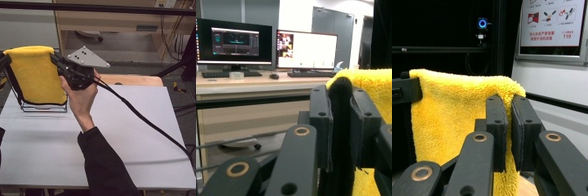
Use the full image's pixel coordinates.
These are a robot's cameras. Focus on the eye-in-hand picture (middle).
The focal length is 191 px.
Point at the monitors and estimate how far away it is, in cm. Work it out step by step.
Position in the image: (260, 46)
Edge pixels: (233, 64), (235, 22)
Size in pixels = √((235 - 233)² + (64 - 22)²) = 42 px
True size ≈ 34.6 cm
Depth = focal length × true size / size in pixels = 191 × 34.6 / 42 = 157.3 cm
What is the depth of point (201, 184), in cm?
131.0
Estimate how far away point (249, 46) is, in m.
1.650
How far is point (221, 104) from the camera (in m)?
0.976
